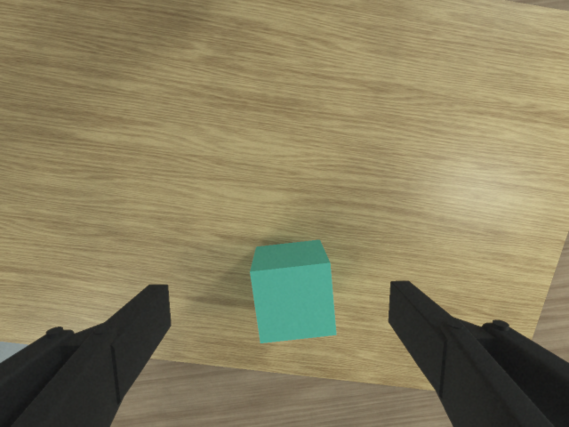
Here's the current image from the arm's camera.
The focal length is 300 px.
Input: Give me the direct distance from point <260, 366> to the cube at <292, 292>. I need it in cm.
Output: 13.3 cm
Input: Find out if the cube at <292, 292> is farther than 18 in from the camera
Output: No
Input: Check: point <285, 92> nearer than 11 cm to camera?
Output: No
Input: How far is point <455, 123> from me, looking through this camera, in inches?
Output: 10.7 in
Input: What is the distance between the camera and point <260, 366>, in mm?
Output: 320 mm
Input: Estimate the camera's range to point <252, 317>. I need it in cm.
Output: 30.8 cm
